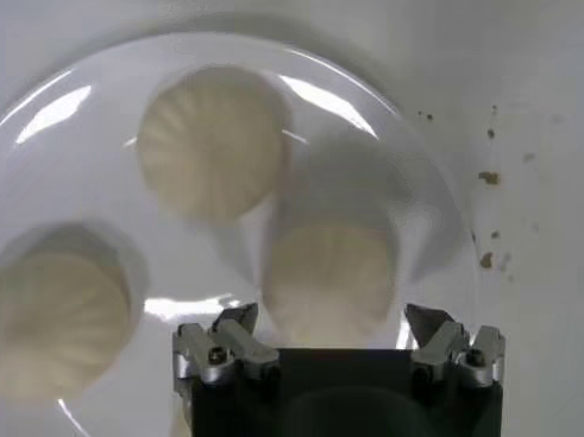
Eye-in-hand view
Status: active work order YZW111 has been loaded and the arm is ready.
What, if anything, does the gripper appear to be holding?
Nothing clearly visible.
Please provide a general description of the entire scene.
The view looks down on a glossy white plate bearing several round, pale items with pleated tops that resemble buns. The plate rests on a white surface, with small brown specks to its right. A dark gripper with metallic fingers extends into the view from the bottom edge.
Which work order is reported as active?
YZW111
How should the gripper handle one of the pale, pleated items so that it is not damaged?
It should close slowly around the sides and apply only light pressure, as the item appears soft.
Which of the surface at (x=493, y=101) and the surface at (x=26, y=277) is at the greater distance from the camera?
surface at (x=493, y=101)
